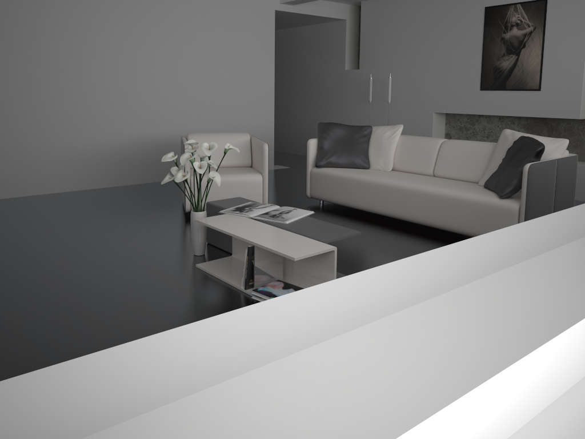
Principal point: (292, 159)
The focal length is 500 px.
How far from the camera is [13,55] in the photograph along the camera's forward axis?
513 cm

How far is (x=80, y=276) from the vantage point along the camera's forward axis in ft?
10.1

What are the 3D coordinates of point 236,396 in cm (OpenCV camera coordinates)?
(-4, 15, 33)

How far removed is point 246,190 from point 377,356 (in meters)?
4.21

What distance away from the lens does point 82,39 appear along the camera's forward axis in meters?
5.52

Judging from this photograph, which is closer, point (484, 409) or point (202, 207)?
point (484, 409)

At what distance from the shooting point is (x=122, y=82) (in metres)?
5.84

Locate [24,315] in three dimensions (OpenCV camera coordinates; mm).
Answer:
(-1347, 785, 2531)

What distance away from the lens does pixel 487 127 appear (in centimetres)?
649

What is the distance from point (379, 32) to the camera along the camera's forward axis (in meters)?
7.42

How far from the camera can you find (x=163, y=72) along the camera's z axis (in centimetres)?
614

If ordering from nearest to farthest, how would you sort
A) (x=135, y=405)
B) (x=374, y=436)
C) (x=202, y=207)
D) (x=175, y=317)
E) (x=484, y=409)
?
(x=374, y=436) < (x=484, y=409) < (x=135, y=405) < (x=175, y=317) < (x=202, y=207)

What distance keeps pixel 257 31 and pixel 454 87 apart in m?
2.74

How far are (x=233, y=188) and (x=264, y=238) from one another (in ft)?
5.78

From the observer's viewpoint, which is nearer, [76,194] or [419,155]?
[419,155]

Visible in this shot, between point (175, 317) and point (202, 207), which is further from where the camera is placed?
point (202, 207)

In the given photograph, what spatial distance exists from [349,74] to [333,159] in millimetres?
3305

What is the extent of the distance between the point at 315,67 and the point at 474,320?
8.32 metres

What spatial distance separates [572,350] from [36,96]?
574 centimetres

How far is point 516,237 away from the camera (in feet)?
2.99

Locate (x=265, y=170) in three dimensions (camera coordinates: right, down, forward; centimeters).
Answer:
(-25, 10, 458)

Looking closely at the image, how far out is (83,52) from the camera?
218 inches

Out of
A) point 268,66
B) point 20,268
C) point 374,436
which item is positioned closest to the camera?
point 374,436
